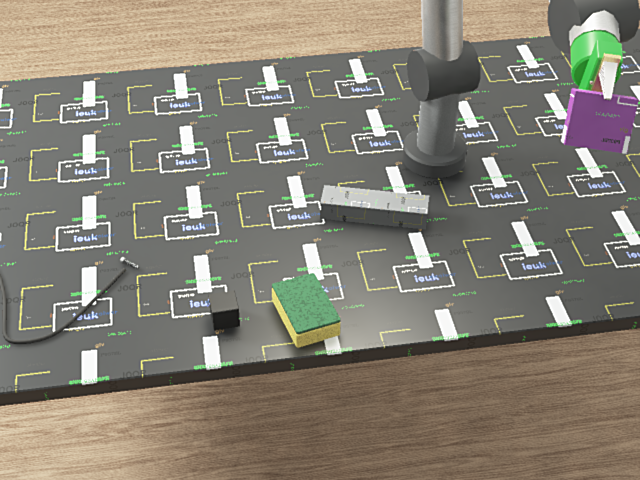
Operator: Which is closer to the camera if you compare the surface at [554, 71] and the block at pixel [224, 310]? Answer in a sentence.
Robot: In this photo, of the surface at [554, 71] and the block at pixel [224, 310], the one closer to the camera is the block at pixel [224, 310].
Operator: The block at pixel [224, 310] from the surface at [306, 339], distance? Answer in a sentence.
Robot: As the crow flies, the block at pixel [224, 310] to the surface at [306, 339] is 0.13 m.
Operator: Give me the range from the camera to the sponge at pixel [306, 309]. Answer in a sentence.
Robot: The depth at the sponge at pixel [306, 309] is 1.52 m.
